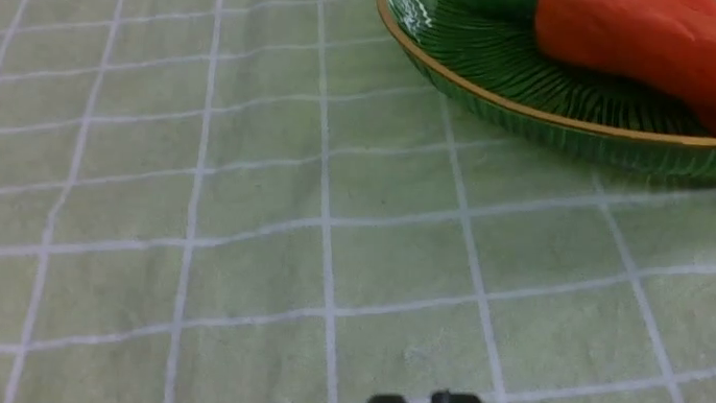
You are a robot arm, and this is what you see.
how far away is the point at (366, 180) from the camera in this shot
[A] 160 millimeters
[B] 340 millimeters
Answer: B
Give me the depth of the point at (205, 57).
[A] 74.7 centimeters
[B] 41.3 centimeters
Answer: B
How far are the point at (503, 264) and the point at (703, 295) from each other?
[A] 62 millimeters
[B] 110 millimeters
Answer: A
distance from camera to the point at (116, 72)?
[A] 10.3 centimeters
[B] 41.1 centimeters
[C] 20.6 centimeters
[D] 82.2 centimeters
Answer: B
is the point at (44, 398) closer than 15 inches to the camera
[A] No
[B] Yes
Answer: B
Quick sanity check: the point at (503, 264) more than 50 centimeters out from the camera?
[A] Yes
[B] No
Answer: B
